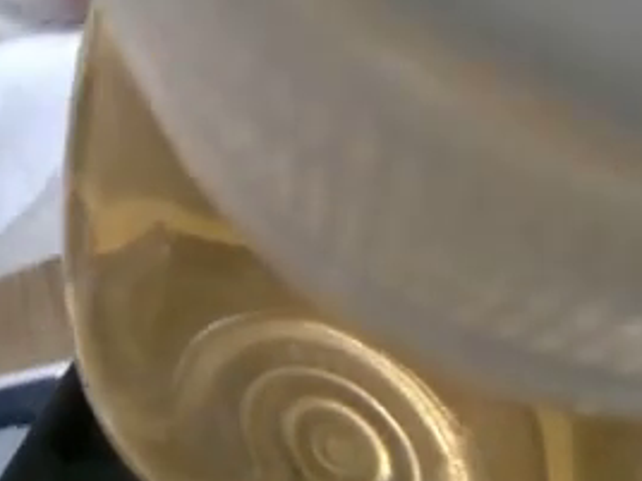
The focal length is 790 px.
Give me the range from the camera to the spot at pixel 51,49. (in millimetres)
Around 232mm.
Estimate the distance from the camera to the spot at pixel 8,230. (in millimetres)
Around 220mm.
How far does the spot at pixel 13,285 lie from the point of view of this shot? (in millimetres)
Around 293mm.
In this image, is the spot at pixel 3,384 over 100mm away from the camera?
Yes.
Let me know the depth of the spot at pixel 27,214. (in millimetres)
Around 224mm.
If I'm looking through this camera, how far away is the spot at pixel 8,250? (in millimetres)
Around 228mm.
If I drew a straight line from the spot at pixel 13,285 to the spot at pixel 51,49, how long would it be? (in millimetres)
Around 101mm.
